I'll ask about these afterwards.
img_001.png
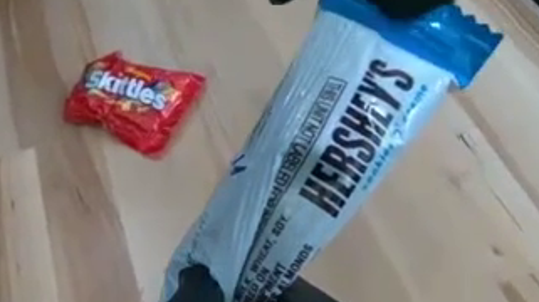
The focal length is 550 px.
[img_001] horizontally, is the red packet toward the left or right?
Left
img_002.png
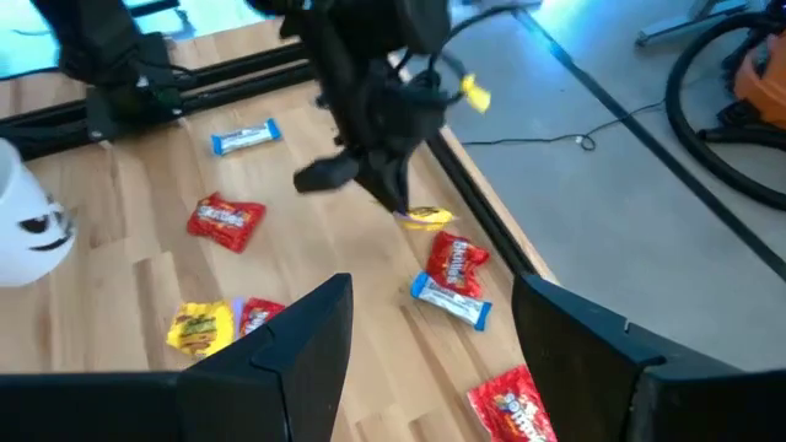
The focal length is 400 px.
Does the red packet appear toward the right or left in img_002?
Left
